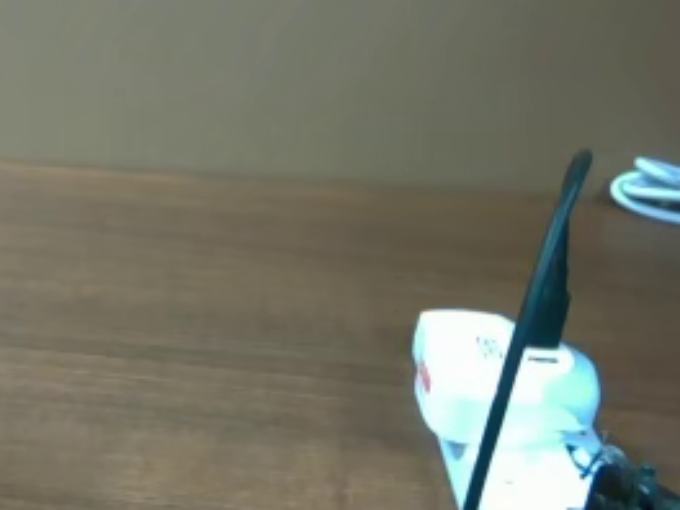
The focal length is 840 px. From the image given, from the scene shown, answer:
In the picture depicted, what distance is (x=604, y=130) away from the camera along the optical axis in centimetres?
66.5

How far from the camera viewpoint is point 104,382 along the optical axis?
0.398 metres

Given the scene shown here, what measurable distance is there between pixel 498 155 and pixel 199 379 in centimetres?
34.2

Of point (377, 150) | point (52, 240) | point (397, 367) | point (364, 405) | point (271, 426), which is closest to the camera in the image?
point (271, 426)

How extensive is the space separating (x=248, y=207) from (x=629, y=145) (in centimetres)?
29.6

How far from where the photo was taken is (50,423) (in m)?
0.366

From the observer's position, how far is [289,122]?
0.626 m

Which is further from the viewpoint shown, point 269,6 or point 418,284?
point 269,6

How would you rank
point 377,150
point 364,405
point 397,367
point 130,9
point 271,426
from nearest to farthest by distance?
point 271,426
point 364,405
point 397,367
point 130,9
point 377,150

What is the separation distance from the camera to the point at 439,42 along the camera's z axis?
0.612m

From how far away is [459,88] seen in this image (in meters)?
0.633

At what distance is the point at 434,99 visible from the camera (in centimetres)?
63.3

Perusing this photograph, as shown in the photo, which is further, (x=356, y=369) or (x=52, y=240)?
(x=52, y=240)

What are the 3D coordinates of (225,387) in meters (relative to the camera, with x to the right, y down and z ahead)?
(-0.057, 0.064, 0.410)

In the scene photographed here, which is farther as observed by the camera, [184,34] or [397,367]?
[184,34]

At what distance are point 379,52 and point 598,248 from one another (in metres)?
0.201

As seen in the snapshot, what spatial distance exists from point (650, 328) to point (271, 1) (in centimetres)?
31.6

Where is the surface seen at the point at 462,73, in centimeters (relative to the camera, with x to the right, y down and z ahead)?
(8.6, -13.2, 62.6)

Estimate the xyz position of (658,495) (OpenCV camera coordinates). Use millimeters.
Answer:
(31, 24, 91)

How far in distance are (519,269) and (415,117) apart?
144mm

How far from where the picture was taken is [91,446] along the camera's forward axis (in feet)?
1.181

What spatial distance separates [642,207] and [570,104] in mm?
93

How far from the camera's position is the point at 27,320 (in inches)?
17.00
